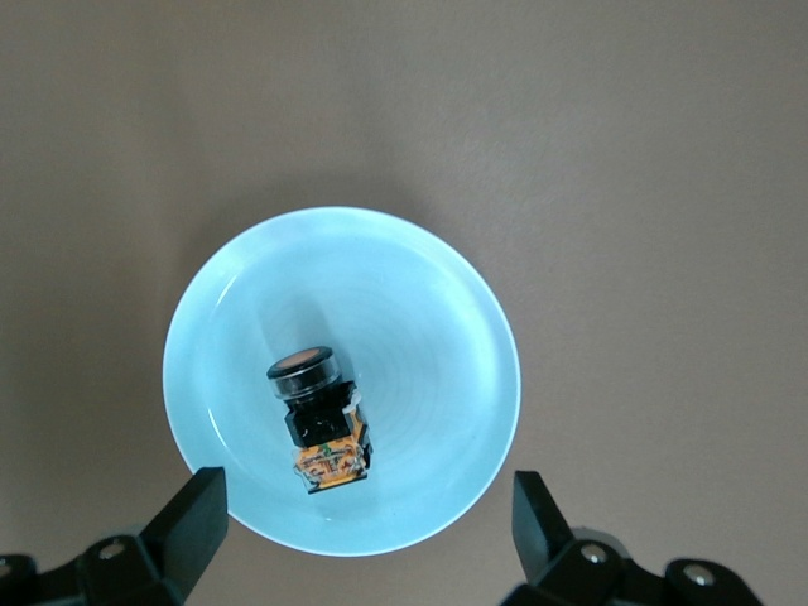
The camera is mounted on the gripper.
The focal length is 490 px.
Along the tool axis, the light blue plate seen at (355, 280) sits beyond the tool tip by 10 cm.
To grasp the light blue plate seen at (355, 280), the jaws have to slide left.
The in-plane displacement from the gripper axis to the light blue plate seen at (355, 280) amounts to 2 cm left and 6 cm up.
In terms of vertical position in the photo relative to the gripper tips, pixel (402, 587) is further down.
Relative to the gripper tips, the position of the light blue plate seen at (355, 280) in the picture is higher.
